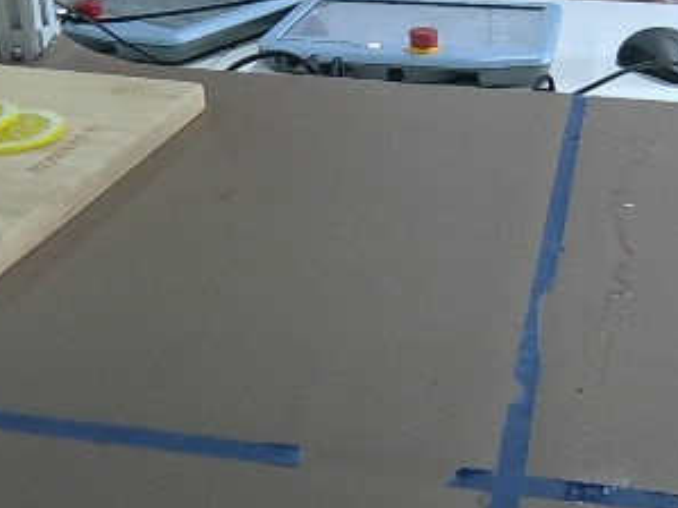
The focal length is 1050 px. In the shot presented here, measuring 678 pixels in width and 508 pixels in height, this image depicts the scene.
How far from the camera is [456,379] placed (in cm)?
40.2

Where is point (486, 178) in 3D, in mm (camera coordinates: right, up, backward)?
(81, 42, -570)

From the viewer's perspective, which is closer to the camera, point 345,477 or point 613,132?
point 345,477

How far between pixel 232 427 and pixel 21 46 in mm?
450

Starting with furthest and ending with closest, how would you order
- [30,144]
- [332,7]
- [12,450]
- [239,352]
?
[332,7]
[30,144]
[239,352]
[12,450]

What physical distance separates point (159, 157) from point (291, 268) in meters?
0.16

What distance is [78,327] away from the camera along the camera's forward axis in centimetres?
44.5

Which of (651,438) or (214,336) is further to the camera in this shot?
(214,336)

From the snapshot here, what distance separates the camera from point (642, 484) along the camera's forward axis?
0.34 meters

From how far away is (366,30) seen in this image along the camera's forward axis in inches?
43.43

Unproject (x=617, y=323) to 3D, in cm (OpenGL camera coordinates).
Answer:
(11.7, -2.9, -43.3)

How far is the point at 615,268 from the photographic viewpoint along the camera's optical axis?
0.47 meters

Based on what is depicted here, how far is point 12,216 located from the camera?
1.631ft

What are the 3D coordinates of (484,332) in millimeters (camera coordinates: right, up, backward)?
(60, -32, -431)

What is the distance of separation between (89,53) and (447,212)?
0.34 metres

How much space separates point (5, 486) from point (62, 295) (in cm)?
12.5

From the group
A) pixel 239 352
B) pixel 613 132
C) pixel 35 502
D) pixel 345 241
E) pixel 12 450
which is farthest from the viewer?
pixel 613 132

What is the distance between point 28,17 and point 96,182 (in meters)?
0.23

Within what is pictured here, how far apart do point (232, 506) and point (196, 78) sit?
439mm

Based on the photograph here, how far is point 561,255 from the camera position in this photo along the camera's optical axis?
490 mm

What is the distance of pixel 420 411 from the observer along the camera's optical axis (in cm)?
38.3

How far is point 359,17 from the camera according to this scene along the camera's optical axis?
1.15 meters
